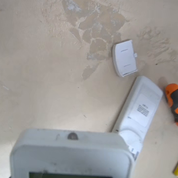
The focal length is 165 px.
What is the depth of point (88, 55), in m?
0.245
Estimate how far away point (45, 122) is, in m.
0.227
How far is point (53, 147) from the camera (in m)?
0.072
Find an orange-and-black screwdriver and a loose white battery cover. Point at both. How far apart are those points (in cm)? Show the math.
Orange-and-black screwdriver: at (176, 105), depth ≈ 29.0 cm
Loose white battery cover: at (125, 58), depth ≈ 26.5 cm
Gap across the image ≈ 12.4 cm
Depth gap = 29.0 − 26.5 = 2.5 cm
Distance = √(gap across the image² + depth gap²) = √(12.4² + 2.5²) = 12.6 cm
